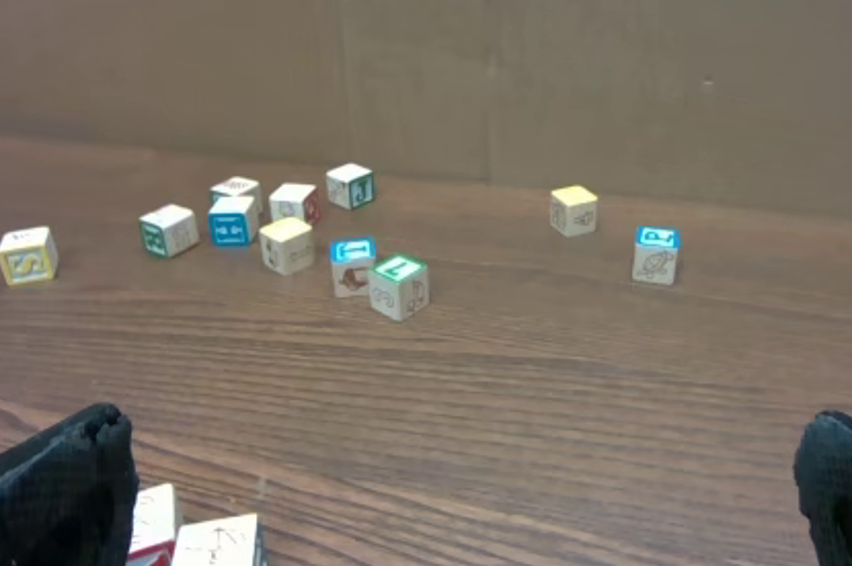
<question>Working leftmost-first in the camera view, which should be grasped before the other, the white cube at (397, 281) or the cream cube at (27, 251)?</question>
<answer>The cream cube.</answer>
<question>Would a leftward swipe starting at the cream cube at (27, 251), as seen by the camera, head toward the white cube at (397, 281)?</question>
<answer>No.</answer>
